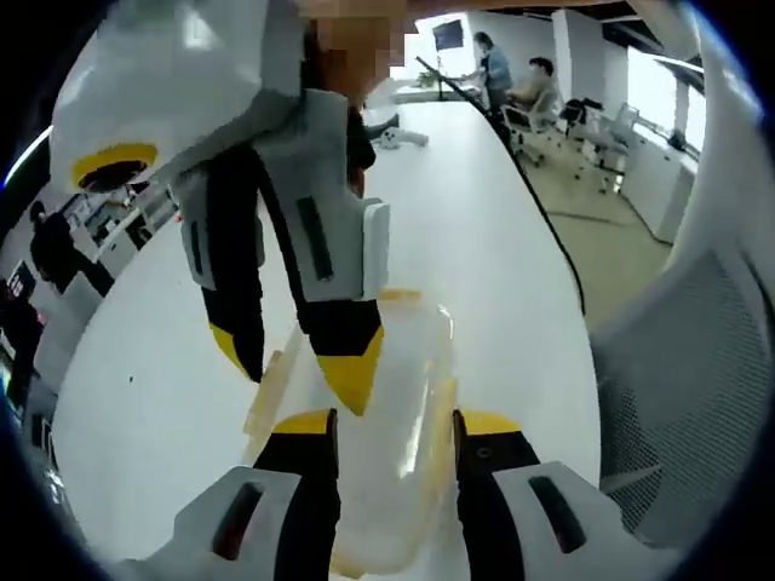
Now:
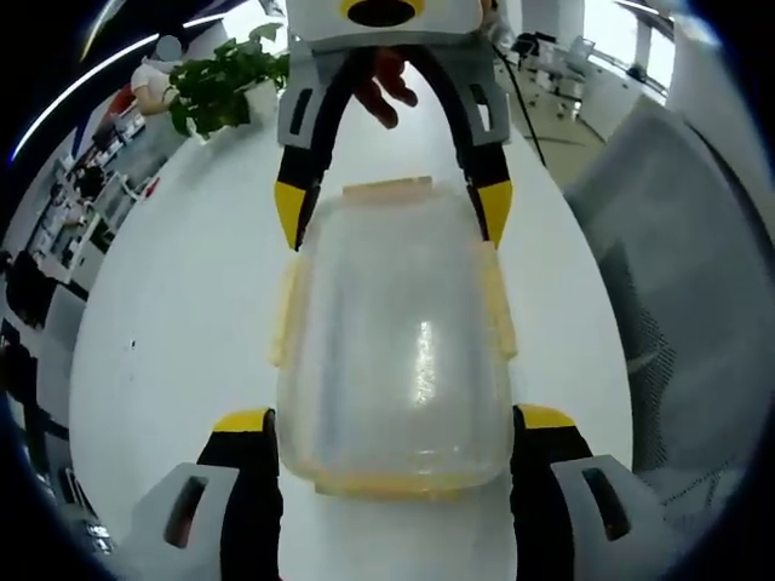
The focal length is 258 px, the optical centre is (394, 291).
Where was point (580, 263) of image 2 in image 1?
[582, 434]
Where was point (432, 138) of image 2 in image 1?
[459, 246]
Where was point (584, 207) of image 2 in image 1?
[609, 357]
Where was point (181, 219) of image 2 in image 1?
hidden
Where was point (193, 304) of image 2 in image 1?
[188, 374]
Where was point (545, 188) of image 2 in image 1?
[571, 330]
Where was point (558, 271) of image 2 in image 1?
[553, 447]
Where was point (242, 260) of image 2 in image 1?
hidden
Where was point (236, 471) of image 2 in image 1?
on the gripper
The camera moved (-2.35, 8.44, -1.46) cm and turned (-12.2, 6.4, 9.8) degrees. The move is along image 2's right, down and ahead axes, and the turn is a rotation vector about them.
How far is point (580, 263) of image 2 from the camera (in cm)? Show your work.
Same point in image 1: (582, 434)
Lens distortion: too large to triangulate
Depth by eye ≈ 19.7 cm
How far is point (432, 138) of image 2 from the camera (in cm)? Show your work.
Same point in image 1: (459, 246)
Lens distortion: too large to triangulate
Depth by eye ≈ 31.8 cm
